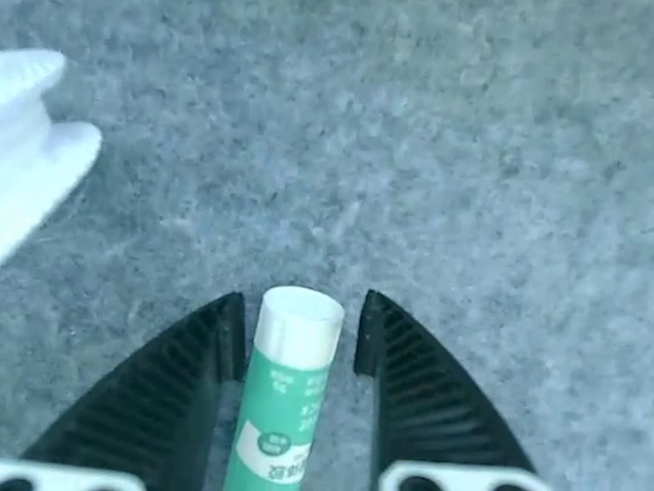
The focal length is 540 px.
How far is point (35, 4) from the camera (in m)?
0.126
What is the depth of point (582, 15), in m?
0.119
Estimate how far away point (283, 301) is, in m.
0.127
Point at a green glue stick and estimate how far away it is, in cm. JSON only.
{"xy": [288, 400], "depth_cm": 12.6}
